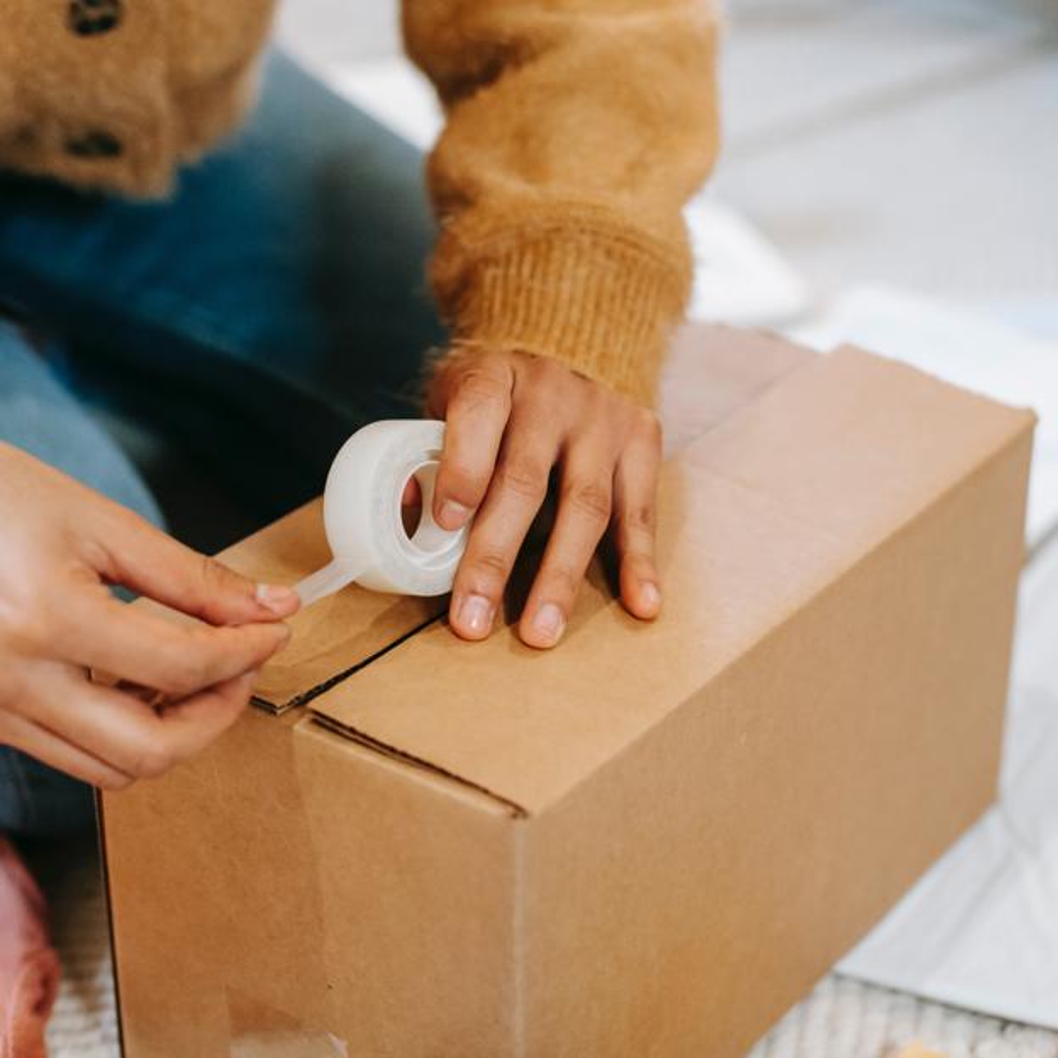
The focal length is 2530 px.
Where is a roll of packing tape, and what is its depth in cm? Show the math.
Pixel: (380, 514)
Opposite edges: (375, 590), (397, 419)
Apparent span = √((397 - 375)² + (590 - 419)²) = 172 px
Real span ≈ 6.1 cm
Distance = focal length · real span / apparent span = 2530 · 6.1 / 172 = 89.7 cm
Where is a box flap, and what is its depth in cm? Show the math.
Pixel: (714, 579)
Opposite edges: (404, 757), (974, 395)
Apparent span = √((974 - 404)² + (757 - 395)²) = 675 px
Real span ≈ 24.9 cm
Distance = focal length · real span / apparent span = 2530 · 24.9 / 675 = 93.3 cm
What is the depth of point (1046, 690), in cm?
124.1
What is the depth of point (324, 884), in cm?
88.2
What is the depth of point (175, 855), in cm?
92.1
